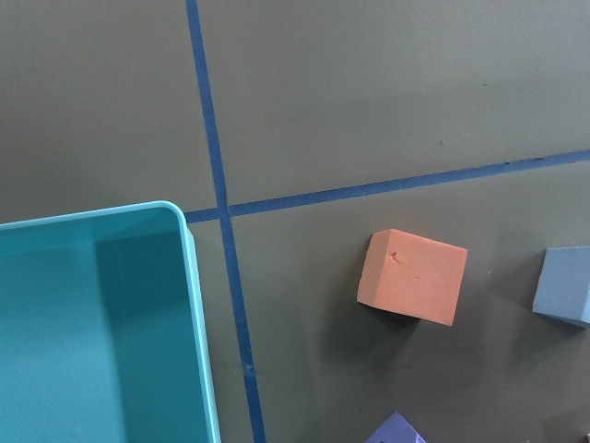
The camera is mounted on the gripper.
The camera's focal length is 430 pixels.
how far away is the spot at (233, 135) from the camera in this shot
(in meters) About 0.378 meters.
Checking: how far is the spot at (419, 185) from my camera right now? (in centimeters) I'd estimate 39.2 centimeters.
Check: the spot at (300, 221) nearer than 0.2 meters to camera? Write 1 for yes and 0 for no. 0
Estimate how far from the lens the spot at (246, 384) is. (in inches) The camera is 14.3 inches from the spot at (246, 384).
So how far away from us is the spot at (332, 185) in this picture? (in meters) 0.383 meters, roughly.
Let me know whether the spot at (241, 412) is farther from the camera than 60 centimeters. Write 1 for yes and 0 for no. 0
